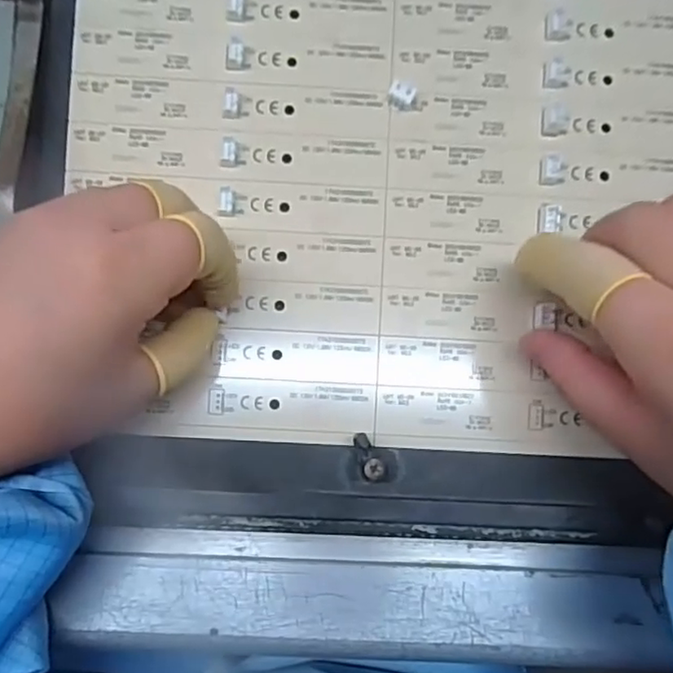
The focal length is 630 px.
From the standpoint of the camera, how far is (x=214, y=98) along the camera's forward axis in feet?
0.900

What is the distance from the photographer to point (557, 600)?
0.778 ft

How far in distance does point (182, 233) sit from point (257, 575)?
0.425 ft

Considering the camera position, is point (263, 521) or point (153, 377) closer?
point (153, 377)

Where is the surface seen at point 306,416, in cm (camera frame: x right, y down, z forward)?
(-1.3, 3.4, 25.6)

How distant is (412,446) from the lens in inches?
10.07

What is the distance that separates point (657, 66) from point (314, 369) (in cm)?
19.0

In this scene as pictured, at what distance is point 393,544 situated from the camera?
24.2 cm

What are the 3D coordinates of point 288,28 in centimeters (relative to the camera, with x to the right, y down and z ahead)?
(-2.1, -12.3, 28.2)

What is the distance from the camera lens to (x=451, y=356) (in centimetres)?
26.3

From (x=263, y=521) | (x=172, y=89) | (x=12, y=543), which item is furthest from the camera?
(x=172, y=89)

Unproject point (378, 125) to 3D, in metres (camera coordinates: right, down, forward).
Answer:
(0.016, -0.083, 0.276)

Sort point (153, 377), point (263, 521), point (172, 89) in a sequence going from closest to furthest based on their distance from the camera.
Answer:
1. point (153, 377)
2. point (263, 521)
3. point (172, 89)

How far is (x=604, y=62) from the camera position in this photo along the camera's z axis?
0.941 feet

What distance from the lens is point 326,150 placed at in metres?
0.274

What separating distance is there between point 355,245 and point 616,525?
15.5 cm

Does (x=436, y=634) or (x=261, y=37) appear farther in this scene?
(x=261, y=37)

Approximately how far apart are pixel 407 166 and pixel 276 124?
56 mm

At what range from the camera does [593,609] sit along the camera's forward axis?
0.237 metres

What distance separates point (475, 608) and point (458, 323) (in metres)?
0.114

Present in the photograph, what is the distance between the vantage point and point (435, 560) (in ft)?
0.789

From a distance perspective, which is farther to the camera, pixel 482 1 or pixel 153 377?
pixel 482 1

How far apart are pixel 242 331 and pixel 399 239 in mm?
74
